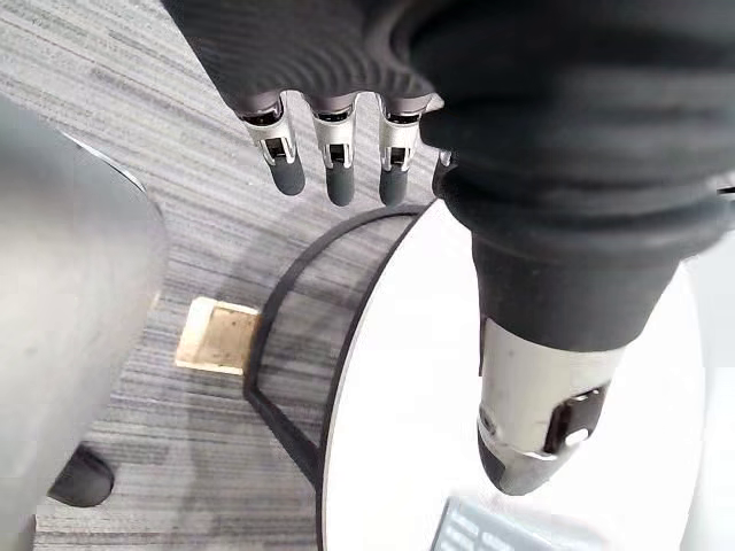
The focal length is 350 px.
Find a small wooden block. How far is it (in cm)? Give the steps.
Position in the image: (218, 332)
Edge pixels: (208, 369), (226, 303)
Span in the image = sqrt((226 - 208)^2 + (369 - 303)^2) = 68 px
Real span: about 12.0 cm
Depth = focal length * real span / span in the image = 350 * 12.0 / 68 = 61.8 cm
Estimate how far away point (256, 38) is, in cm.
7.3
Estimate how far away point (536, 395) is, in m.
0.079
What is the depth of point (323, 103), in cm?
13.0
